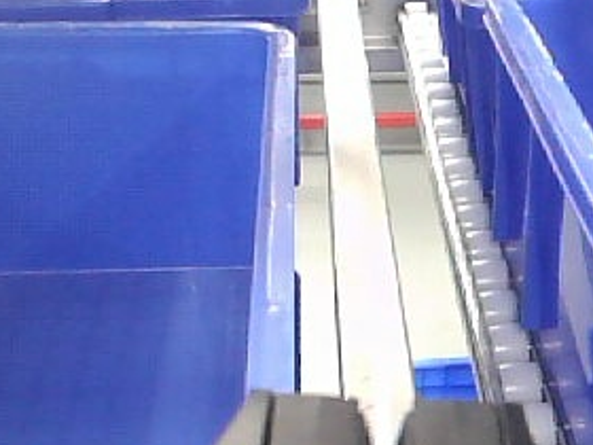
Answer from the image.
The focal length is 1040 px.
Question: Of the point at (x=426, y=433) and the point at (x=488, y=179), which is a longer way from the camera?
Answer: The point at (x=488, y=179)

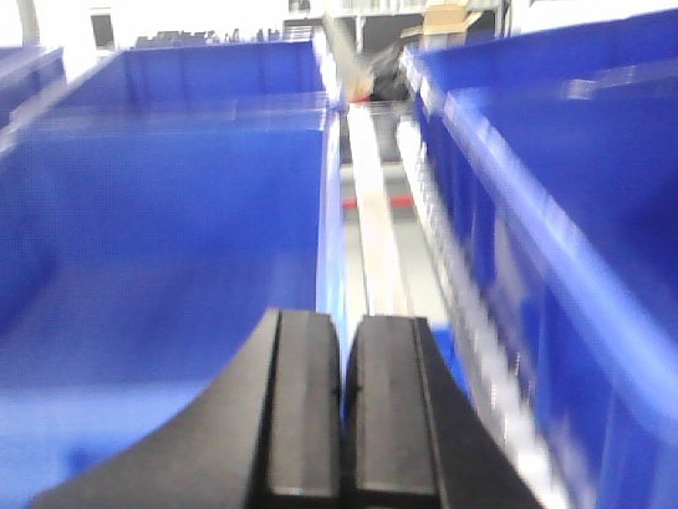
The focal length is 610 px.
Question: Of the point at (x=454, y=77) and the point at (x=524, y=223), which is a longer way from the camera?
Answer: The point at (x=454, y=77)

